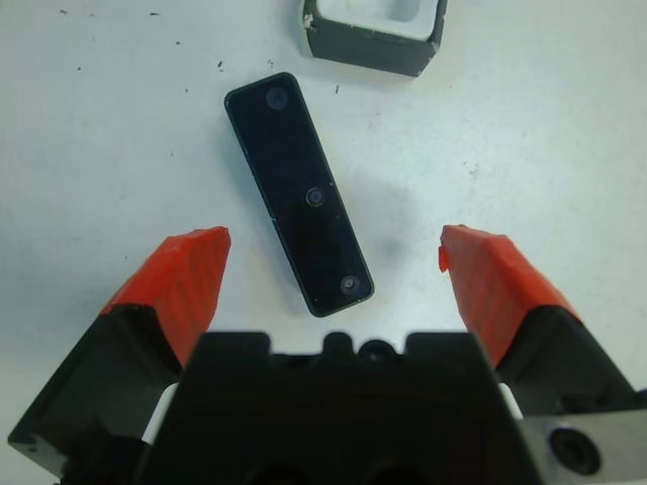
the spot at (593, 381) distance to camera:
2.3 inches
distance camera to the spot at (628, 60):
5.2 inches
estimated depth of the spot at (613, 331):
5.9 inches
closest to lens, the spot at (236, 103) or the spot at (268, 420):
The spot at (268, 420)
sensor-to-spot at (280, 231) distance:
4.5 inches
distance from camera to the spot at (263, 248):
5.1 inches
the spot at (236, 103) distance from the spot at (593, 381):
5.0 inches
